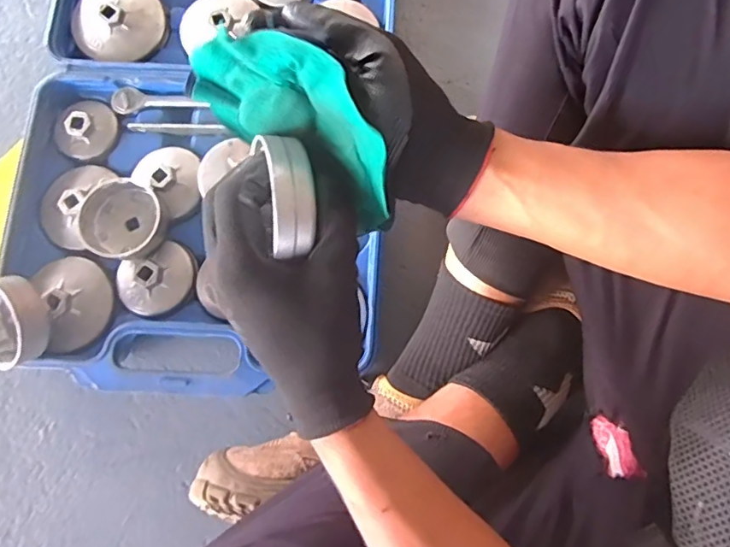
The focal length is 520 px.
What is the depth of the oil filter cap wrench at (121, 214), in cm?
53.1
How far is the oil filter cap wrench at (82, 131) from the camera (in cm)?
56.7
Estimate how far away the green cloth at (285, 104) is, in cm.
30.6
